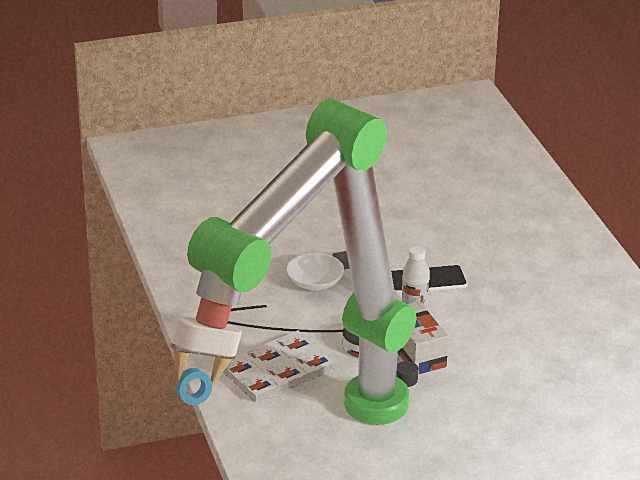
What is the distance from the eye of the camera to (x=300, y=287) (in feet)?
12.207

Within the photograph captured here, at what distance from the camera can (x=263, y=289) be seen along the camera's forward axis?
3.714 m

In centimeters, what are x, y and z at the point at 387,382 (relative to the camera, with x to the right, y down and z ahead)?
(11.7, 24.6, 335.7)

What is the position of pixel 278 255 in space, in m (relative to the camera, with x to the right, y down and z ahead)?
(-0.081, 0.030, 3.811)

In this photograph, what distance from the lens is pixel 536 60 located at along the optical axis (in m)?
6.315

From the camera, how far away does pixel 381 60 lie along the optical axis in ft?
14.102

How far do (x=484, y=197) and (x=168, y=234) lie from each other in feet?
2.156

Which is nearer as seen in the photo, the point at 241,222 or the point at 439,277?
the point at 241,222

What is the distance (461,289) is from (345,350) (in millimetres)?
304

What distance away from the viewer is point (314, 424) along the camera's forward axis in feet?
11.079

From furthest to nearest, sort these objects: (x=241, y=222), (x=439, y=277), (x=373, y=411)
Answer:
(x=439, y=277) → (x=373, y=411) → (x=241, y=222)

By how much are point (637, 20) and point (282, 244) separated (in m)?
3.042

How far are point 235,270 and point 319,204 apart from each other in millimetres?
1108

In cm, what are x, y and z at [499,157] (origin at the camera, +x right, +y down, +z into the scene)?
(38.2, -17.5, 412.8)

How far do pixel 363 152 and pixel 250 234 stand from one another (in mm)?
231

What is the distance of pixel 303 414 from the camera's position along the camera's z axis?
3.399 m

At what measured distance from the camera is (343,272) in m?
3.710

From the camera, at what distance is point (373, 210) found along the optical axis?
3107mm

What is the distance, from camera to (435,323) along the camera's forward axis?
11.507ft

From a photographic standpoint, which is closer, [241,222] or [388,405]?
[241,222]

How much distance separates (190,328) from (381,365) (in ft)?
1.728

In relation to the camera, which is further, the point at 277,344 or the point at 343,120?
the point at 277,344

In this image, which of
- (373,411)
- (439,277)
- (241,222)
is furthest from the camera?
(439,277)
